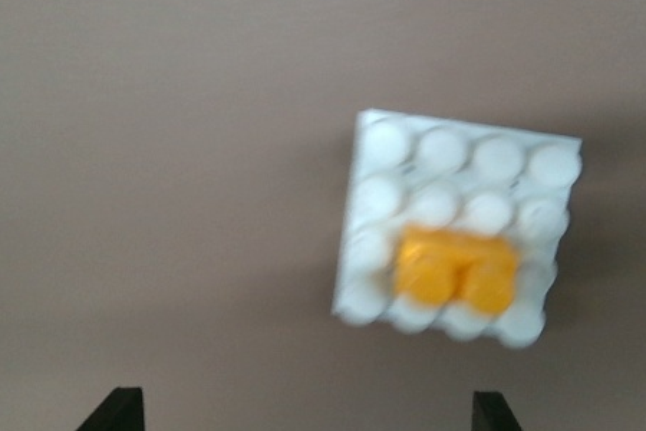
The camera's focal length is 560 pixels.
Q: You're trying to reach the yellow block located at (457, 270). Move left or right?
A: Right
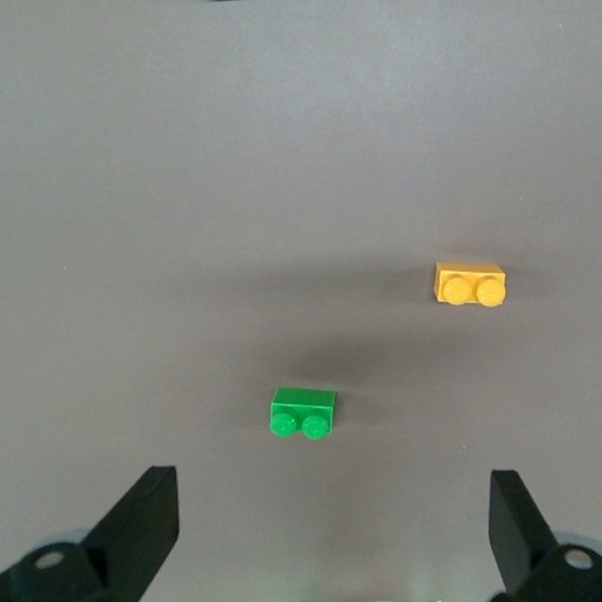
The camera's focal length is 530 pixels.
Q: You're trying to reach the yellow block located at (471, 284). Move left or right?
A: Right
